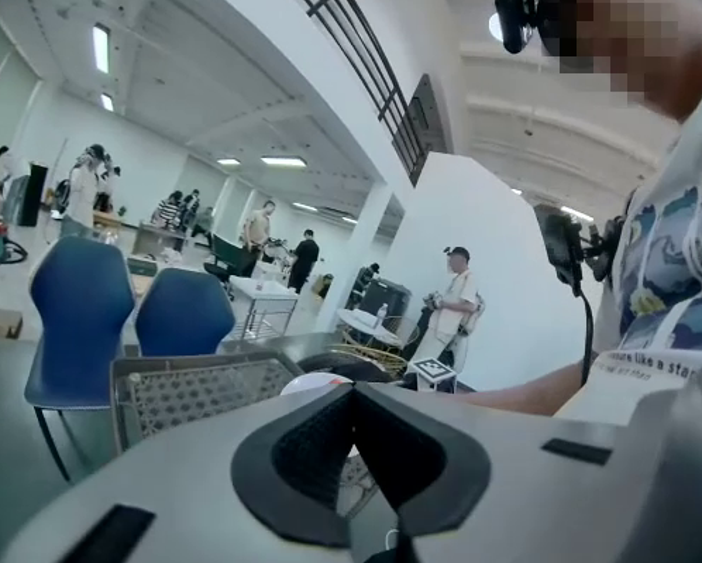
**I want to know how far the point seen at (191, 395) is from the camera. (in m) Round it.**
0.4

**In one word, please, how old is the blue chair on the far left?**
Unknown

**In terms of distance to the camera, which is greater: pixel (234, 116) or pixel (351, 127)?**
pixel (234, 116)

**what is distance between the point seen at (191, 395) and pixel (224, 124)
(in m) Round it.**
4.3

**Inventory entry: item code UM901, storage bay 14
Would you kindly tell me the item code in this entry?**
The code is UM901.

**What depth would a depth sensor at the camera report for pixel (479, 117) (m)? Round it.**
4.2

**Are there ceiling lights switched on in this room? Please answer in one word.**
Yes

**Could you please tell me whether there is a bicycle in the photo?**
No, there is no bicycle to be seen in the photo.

